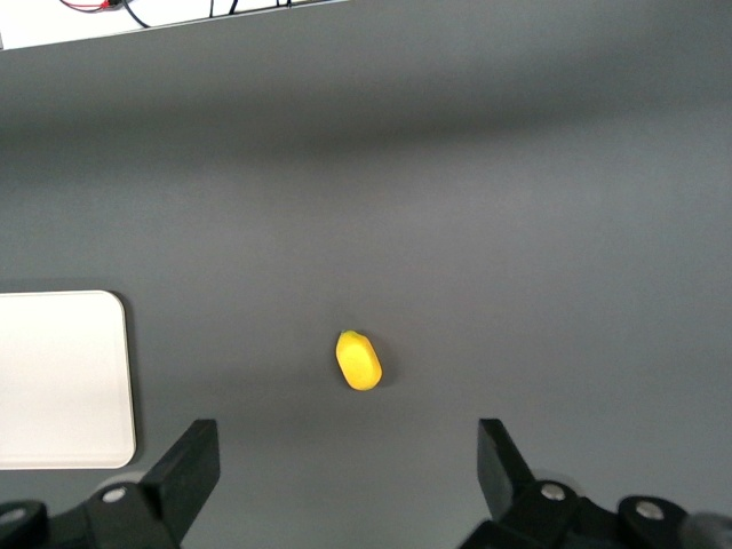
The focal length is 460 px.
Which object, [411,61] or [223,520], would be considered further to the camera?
[223,520]

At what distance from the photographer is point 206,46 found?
1.907 ft

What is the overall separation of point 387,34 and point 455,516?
2.048 ft

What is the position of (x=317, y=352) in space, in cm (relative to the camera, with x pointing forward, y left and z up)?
(59.5, 7.3, -10.7)

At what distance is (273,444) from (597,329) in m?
0.444

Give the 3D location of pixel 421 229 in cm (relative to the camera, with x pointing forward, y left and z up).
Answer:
(57.2, -6.1, 5.3)

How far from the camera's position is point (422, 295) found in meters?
0.578

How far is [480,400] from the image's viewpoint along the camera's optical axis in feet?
1.916

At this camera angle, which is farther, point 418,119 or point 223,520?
point 223,520

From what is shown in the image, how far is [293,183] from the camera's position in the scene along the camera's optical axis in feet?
1.903

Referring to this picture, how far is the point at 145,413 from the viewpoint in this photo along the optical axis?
0.626 metres

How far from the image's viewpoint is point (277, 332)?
596 mm

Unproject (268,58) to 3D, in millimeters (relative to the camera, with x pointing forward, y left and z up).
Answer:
(575, 132, 268)

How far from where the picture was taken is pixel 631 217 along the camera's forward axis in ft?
1.822

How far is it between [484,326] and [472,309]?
0.026m

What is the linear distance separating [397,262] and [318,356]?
0.161 metres

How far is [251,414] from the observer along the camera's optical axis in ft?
2.001

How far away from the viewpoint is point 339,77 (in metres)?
0.568

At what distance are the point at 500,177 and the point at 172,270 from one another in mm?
440

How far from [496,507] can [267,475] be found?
56.4cm

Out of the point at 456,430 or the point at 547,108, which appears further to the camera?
the point at 456,430
